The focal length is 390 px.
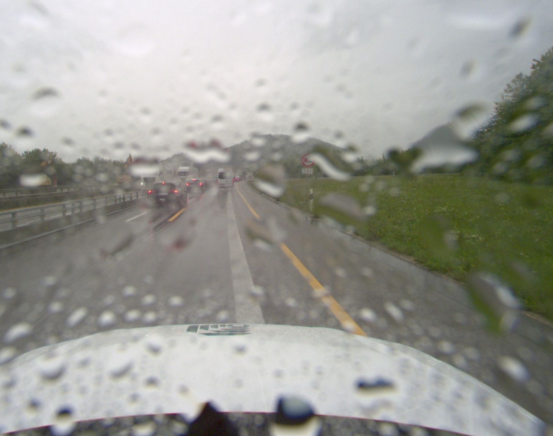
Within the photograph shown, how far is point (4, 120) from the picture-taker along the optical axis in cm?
1833

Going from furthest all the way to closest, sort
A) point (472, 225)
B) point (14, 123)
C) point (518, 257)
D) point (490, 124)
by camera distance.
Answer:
1. point (490, 124)
2. point (14, 123)
3. point (472, 225)
4. point (518, 257)

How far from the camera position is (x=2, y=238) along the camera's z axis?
761 cm

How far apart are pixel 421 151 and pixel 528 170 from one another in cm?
4332

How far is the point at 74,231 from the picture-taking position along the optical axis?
1302 cm

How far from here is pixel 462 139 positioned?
56178 mm

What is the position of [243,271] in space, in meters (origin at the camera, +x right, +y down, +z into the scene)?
(-0.61, 0.85, 6.48)

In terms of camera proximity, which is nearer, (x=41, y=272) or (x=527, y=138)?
(x=41, y=272)

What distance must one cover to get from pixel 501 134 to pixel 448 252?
38539mm

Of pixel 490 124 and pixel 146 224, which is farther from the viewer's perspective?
pixel 490 124

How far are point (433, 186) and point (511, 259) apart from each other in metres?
28.8

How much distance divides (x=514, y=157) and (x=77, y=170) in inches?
1539

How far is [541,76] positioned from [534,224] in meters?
30.9

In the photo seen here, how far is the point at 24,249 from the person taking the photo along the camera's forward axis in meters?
8.63

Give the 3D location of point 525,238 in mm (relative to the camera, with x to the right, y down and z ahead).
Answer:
(5780, 413, 10433)

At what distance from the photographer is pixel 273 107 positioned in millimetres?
20267

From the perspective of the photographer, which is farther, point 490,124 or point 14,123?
point 490,124

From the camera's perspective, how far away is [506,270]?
6678mm

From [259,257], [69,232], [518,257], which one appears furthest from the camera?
[69,232]

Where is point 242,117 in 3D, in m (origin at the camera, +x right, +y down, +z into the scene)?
(-1.90, -5.36, 20.24)

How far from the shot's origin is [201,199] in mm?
38639

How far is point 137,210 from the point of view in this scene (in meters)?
18.2

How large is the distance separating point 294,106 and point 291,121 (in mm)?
817
